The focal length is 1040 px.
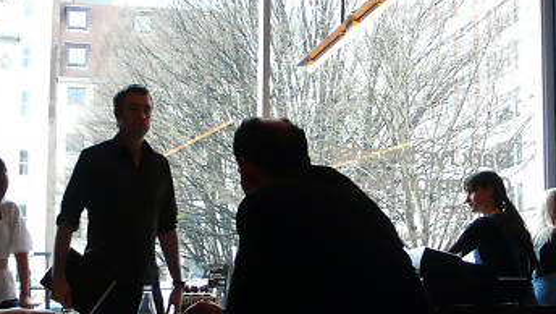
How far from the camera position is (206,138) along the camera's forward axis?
7.70 m

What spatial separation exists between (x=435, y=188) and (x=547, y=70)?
4.84ft

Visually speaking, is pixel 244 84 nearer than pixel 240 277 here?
No

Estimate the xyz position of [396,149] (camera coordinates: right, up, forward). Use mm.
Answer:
(923, 55, 8119)

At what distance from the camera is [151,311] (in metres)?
2.90

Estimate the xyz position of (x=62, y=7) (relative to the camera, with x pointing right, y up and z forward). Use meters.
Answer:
(-1.56, 1.08, 7.53)

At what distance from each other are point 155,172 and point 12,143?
10.1 ft

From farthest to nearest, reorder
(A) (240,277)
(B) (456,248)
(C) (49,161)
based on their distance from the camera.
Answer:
(C) (49,161) > (B) (456,248) > (A) (240,277)

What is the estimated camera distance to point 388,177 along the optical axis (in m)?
8.08

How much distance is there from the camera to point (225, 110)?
25.7ft

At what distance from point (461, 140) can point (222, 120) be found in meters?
1.96

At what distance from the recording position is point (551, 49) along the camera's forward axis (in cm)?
870

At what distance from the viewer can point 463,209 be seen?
819cm

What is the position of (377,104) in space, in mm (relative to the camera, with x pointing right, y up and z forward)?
(771, 407, 8120)

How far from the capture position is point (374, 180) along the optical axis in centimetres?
805

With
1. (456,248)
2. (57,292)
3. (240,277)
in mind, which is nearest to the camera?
(240,277)

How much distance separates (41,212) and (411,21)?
3.27 m

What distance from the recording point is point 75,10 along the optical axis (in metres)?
7.55

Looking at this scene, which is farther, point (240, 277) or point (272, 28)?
point (272, 28)

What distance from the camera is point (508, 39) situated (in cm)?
864

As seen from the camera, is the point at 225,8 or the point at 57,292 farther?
the point at 225,8

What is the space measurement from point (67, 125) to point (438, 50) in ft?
9.87

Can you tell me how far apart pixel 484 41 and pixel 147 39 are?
277 centimetres
